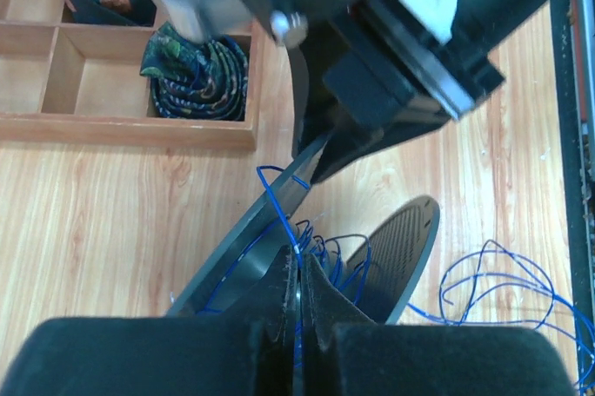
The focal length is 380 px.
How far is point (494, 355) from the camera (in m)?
0.033
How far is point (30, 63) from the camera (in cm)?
35.8
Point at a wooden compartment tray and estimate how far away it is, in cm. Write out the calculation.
Position in the image: (65, 104)
Edges: (91, 144), (96, 26)
Size in the image = √((96 - 91)² + (144 - 26)²) = 118 px
Real size ≈ 10.1 cm
Depth = focal length · real size / size in the image = 380 · 10.1 / 118 = 32.5 cm
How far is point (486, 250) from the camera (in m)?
0.338
